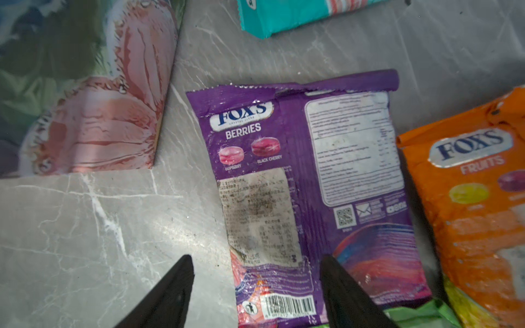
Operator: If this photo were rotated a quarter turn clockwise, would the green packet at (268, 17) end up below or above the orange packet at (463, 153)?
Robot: above
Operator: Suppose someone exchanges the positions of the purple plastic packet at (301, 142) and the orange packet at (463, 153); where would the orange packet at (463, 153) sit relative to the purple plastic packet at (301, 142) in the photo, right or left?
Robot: left
